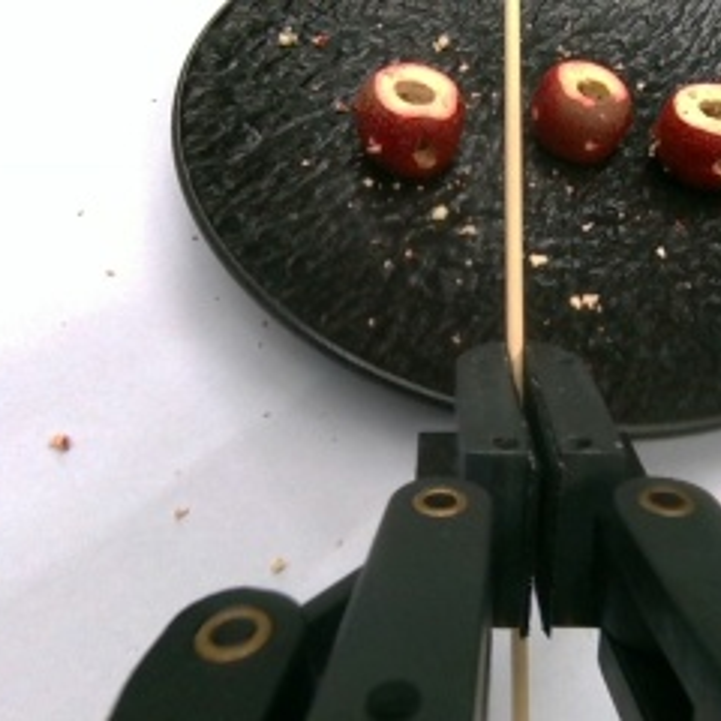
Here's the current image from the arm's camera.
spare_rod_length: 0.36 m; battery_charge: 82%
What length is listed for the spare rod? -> The spare rod's length is listed as 0.36 m.
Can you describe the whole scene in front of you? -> A dark, textured round plate sits on a white surface, with three red fruit-like pieces that have holes in their pale tops. Small crumbs are scattered on the plate and the surface around it. My black gripper reaches in from the bottom, pinching a thin wooden stick that extends over the plate.
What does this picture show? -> My black gripper is holding a thin wooden stick over a dark round plate with red, hollowed-out fruits on it.
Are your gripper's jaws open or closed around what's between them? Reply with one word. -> Closed
Does the hawthorns at (413, 118) have a width larger than 7 cm? Return a boolean. -> false
